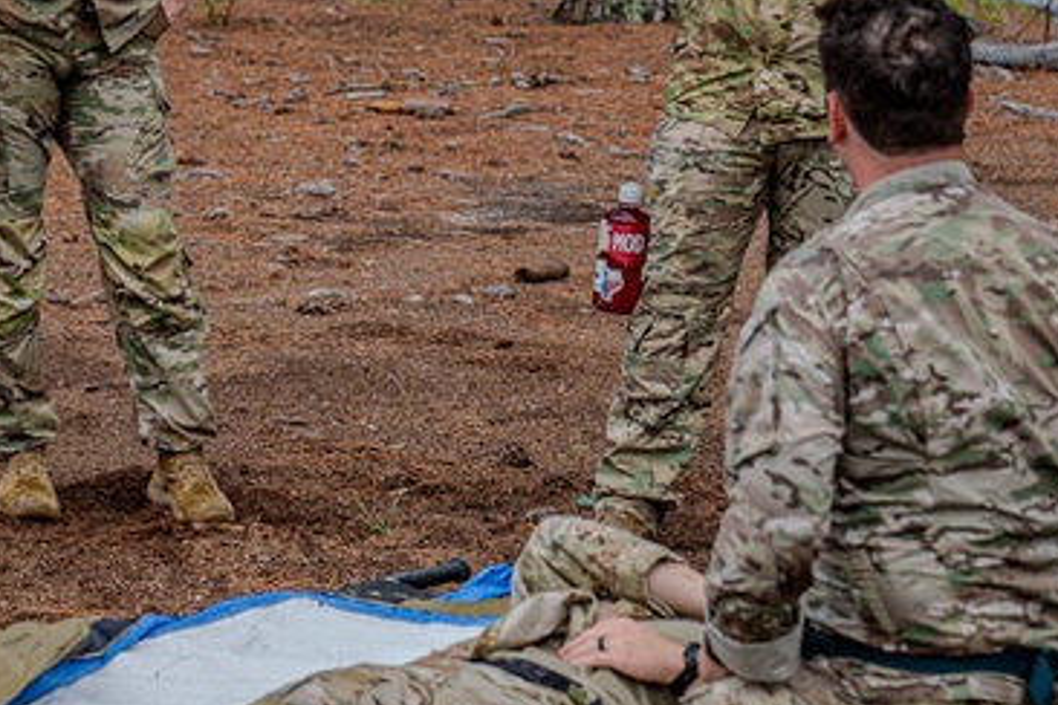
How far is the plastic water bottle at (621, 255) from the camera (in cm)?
700.4
